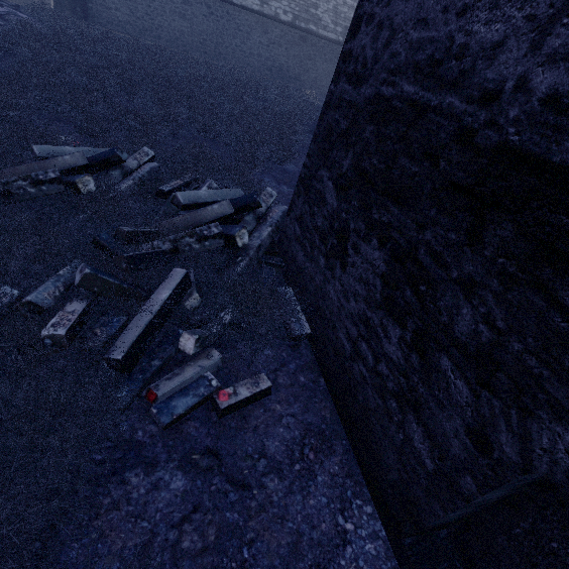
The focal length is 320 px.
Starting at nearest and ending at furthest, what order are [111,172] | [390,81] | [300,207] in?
[390,81] → [300,207] → [111,172]

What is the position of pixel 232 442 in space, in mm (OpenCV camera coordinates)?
(-407, 1232, 2508)

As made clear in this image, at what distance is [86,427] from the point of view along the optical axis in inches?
85.8

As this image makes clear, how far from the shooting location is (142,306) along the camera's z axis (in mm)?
2803

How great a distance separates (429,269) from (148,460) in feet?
7.52

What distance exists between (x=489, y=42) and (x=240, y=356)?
9.01 ft

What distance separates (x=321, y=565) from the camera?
2.09 m

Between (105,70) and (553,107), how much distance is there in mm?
10170

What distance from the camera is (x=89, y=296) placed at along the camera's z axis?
271 centimetres

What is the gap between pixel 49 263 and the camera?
2.94 metres

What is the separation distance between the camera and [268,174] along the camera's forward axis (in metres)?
7.22

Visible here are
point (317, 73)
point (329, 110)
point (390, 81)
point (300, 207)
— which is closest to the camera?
point (390, 81)

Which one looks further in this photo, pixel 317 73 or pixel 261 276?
pixel 317 73

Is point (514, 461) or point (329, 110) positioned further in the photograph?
point (329, 110)

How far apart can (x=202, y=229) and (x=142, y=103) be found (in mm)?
6500

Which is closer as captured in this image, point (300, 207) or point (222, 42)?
point (300, 207)

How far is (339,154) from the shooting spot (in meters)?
3.16

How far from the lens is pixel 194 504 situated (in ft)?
6.97

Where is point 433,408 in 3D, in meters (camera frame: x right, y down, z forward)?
(0.91, 0.76, 2.00)

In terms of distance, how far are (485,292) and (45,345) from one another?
2.82 meters

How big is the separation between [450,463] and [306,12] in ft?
77.8

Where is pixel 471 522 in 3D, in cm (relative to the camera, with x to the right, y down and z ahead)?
(124, 158, 218)

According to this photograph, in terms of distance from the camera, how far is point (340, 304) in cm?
301
